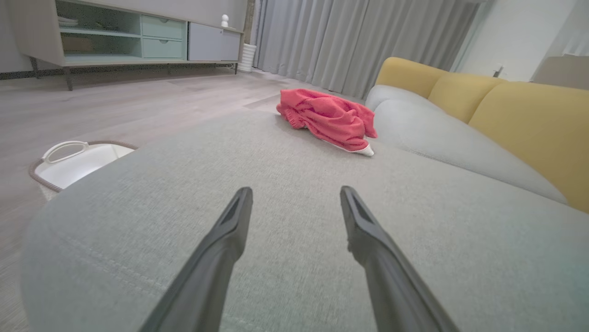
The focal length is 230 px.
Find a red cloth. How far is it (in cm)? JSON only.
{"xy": [338, 119], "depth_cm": 36.6}
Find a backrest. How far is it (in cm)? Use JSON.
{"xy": [530, 115], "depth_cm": 97.4}
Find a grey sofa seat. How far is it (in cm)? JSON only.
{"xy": [493, 243], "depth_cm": 25.4}
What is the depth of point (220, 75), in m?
2.650
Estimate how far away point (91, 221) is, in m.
0.197
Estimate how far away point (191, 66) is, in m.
2.655
